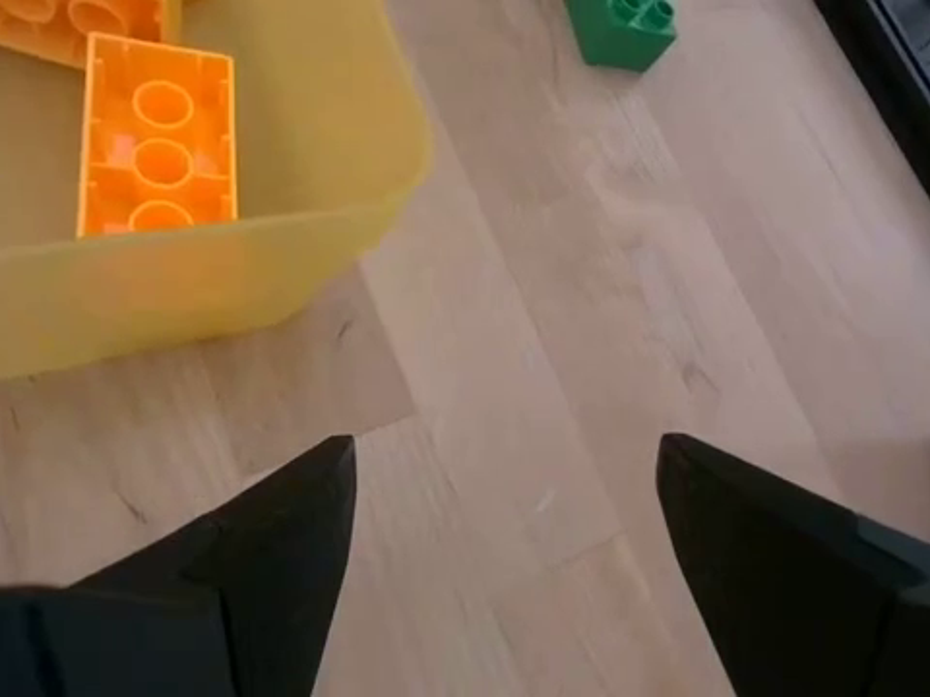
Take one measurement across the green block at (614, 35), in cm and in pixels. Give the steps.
Actual size ≈ 3.7 cm
Endpoints: (576, 35), (675, 35)
Size in the image = 675 - 576 = 99 px
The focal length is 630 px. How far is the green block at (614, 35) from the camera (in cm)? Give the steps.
Depth = focal length · actual size / size in the image = 630 · 3.7 / 99 = 23.5 cm
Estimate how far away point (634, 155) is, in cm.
23.1
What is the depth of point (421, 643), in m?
0.14
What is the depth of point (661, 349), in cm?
20.4
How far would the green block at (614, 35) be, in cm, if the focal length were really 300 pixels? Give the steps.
Depth = focal length · actual size / size in the image = 300 · 3.7 / 99 = 11.2 cm
